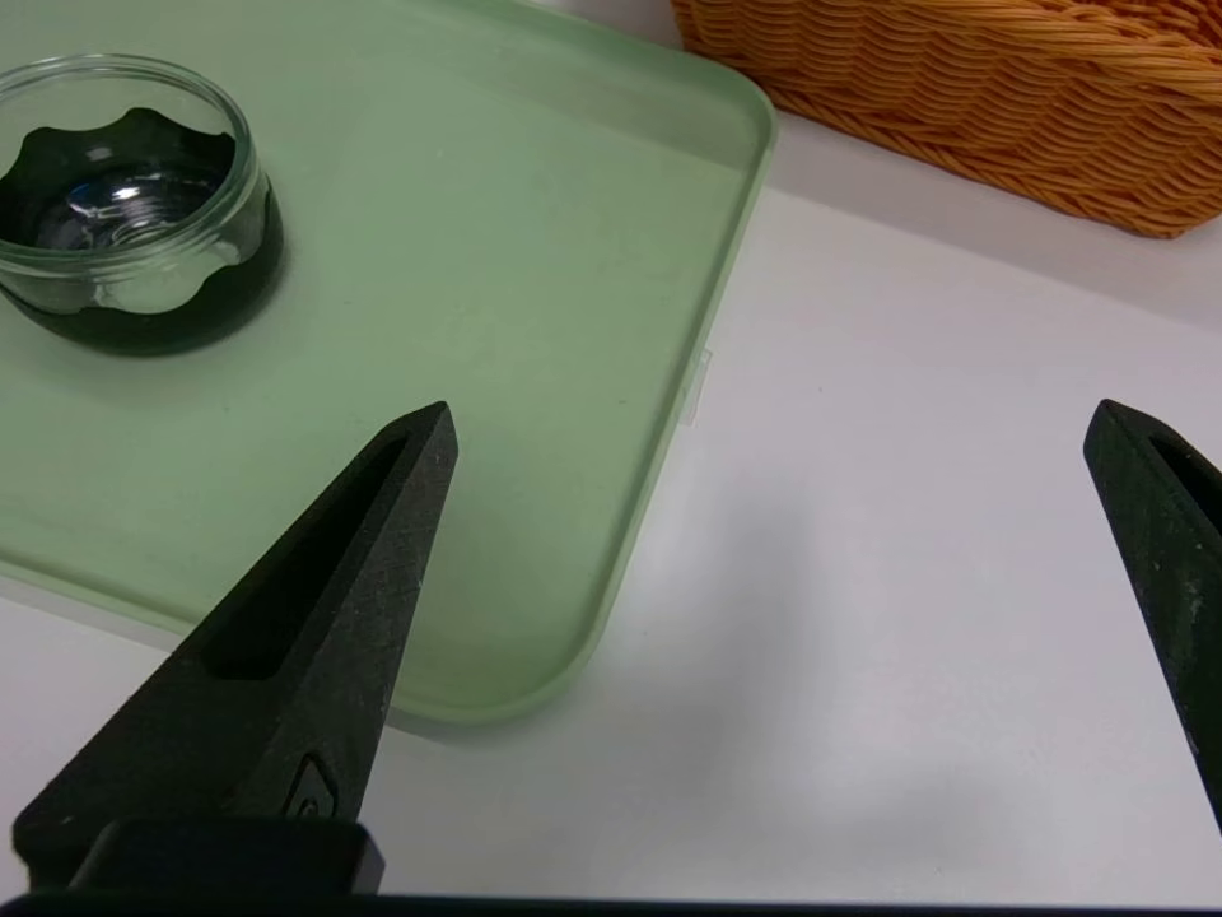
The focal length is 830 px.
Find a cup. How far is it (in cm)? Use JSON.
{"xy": [87, 180], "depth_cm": 24.0}
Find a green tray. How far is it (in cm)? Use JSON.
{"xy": [517, 157], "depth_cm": 30.5}
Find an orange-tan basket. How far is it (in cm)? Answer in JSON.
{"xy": [1139, 110], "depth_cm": 27.5}
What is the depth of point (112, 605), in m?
0.21
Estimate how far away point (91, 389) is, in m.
0.24
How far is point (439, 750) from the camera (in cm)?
20.6
